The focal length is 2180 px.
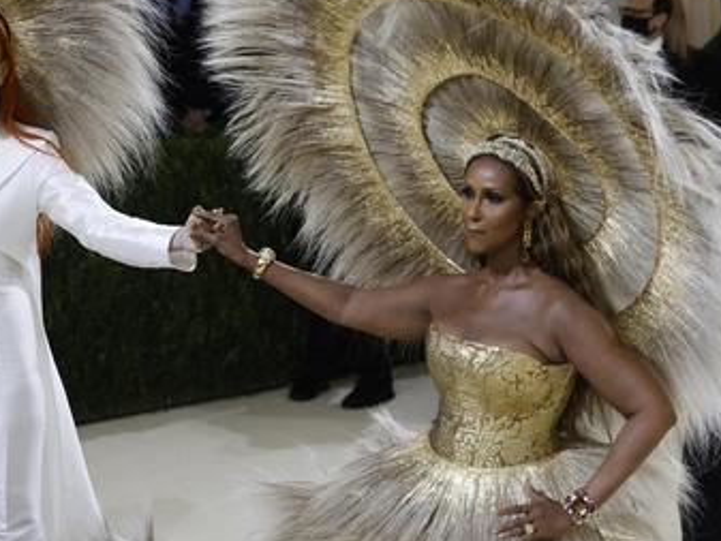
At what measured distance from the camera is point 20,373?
502 cm

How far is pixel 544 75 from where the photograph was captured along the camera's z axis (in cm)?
409

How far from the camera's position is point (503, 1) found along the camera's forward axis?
13.2ft

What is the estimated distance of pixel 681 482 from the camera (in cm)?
456

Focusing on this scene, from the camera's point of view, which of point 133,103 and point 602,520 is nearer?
point 602,520

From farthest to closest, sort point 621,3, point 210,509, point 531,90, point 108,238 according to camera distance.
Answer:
point 621,3 → point 210,509 → point 108,238 → point 531,90

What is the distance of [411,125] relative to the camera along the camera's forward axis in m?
4.41

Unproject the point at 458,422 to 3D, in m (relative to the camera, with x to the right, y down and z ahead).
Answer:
(0.19, 0.29, 4.24)

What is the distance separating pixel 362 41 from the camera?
4394mm

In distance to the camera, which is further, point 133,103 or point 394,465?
point 133,103

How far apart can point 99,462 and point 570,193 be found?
4191 mm

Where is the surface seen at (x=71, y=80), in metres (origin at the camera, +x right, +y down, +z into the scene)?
(-0.70, -0.46, 5.25)

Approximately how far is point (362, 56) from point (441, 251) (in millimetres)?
429

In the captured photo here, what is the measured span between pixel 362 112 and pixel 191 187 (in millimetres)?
4429

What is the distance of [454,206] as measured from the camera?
14.6ft

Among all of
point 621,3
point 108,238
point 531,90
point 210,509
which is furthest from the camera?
point 621,3

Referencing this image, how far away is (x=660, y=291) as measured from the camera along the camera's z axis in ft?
13.8

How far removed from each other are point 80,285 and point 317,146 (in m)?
4.04

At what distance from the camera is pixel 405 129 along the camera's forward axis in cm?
442

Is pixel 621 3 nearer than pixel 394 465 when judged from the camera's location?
No

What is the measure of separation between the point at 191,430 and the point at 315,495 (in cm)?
425

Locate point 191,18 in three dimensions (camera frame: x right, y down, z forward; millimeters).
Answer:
(-771, -1153, 9917)

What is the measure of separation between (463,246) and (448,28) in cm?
48
